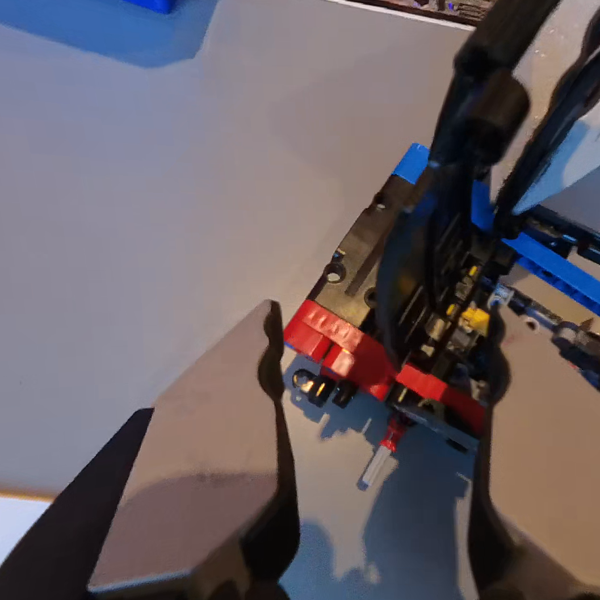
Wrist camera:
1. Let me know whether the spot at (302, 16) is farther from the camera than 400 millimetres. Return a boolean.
false
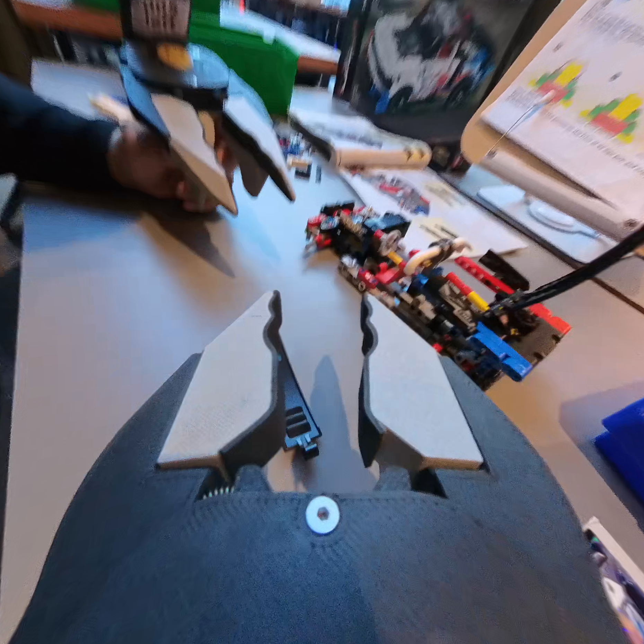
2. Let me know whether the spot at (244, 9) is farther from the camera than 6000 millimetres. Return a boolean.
false
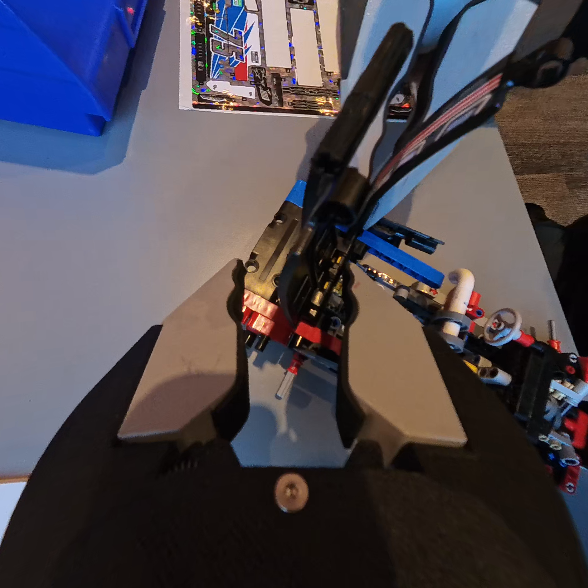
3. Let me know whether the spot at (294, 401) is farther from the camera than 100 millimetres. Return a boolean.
true
